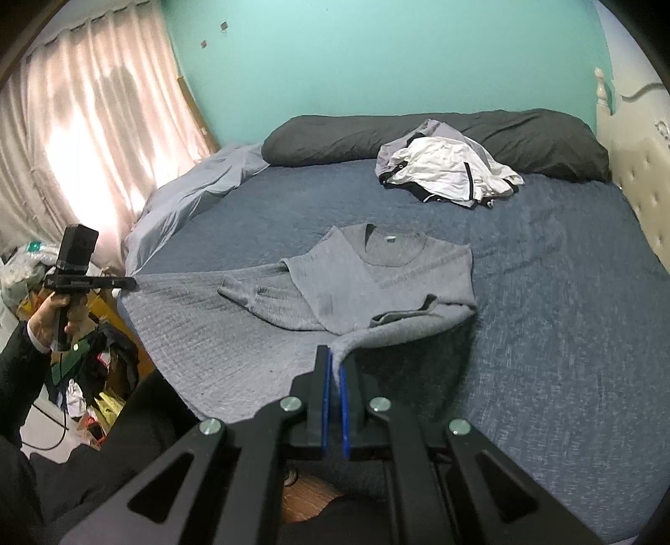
The direct distance between pixel [130, 379] and the pillow at [523, 134] works out to 2.272 m.
In camera coordinates, the pillow at [523, 134] has a depth of 0.699 m.
In this image, the depth of pixel [199, 267] is roughly 0.798 m.
